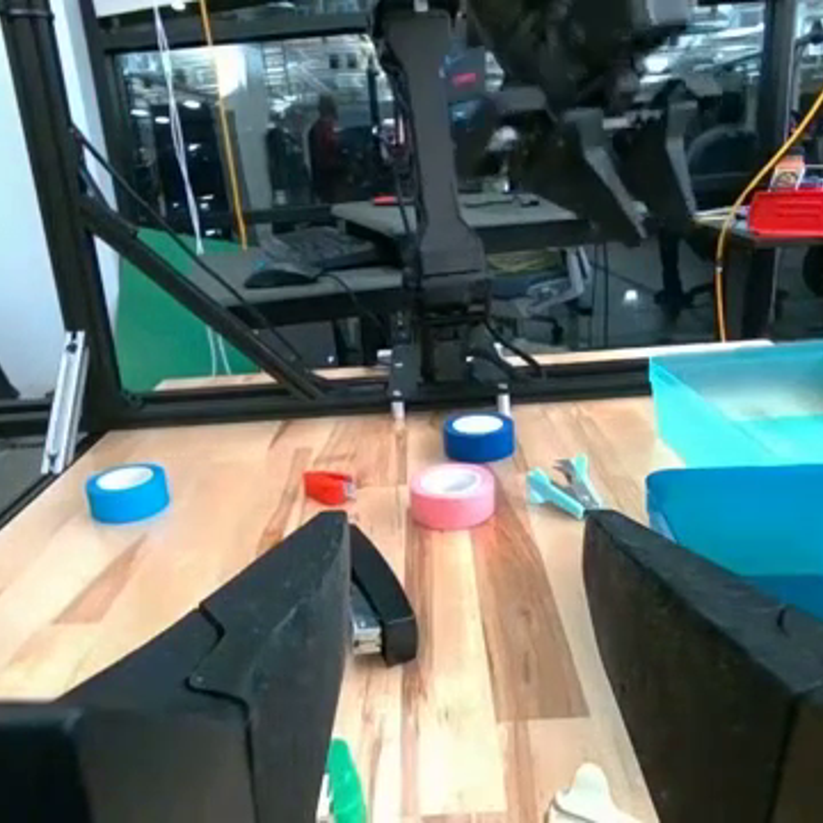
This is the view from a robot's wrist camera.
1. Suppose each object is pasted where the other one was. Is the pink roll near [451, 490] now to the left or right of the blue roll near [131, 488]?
Left
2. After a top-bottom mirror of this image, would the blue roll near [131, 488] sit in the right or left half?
Left
